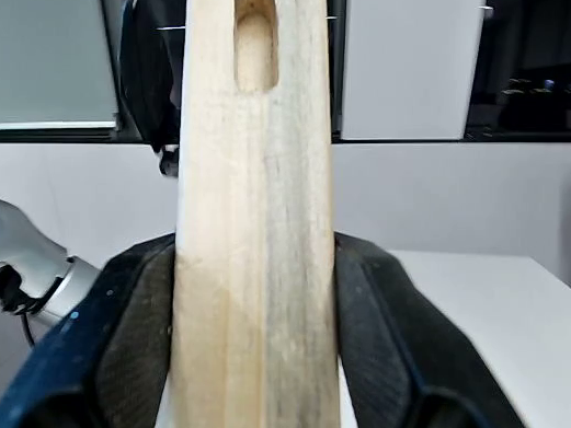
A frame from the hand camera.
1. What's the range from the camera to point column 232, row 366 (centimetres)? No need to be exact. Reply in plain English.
Point column 232, row 366 has a depth from the camera of 7 cm.
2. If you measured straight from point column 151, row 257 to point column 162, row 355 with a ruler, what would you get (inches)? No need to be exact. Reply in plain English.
The direct distance between point column 151, row 257 and point column 162, row 355 works out to 1 in.
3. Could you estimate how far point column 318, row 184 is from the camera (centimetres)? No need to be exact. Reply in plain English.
The distance between the lens and point column 318, row 184 is 8 cm.
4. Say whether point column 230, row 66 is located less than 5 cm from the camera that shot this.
no
